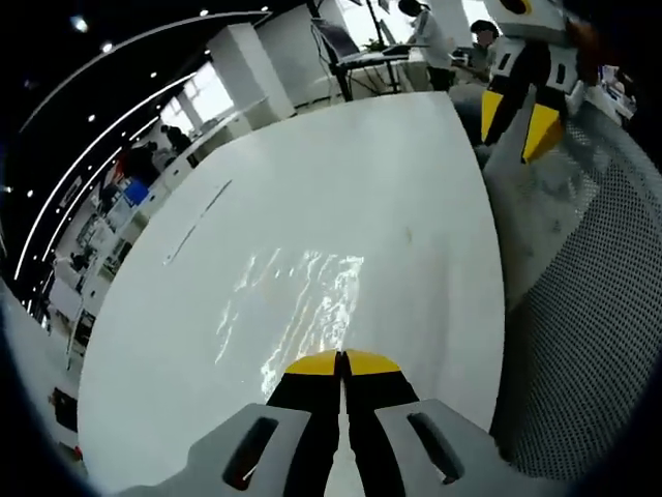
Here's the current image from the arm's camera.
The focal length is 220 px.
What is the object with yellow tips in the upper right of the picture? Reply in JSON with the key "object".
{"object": "robot gripper"}
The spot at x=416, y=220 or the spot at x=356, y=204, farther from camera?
spot at x=356, y=204
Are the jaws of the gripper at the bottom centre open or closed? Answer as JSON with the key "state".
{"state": "closed"}
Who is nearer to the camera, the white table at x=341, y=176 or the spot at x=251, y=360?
spot at x=251, y=360
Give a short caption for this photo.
Robot gripper over a white table in an office
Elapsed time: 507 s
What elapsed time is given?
507 s
